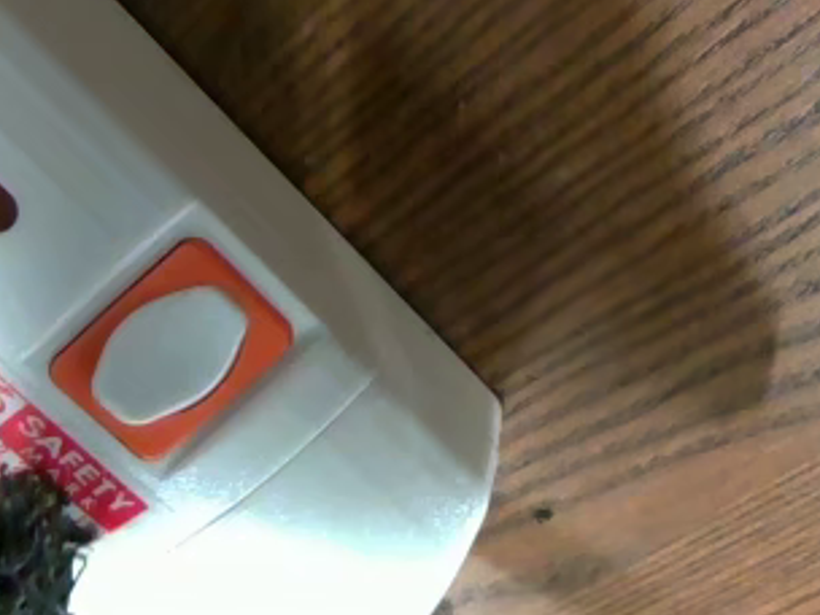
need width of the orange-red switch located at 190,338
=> The orange-red switch located at 190,338: about 22 millimeters.
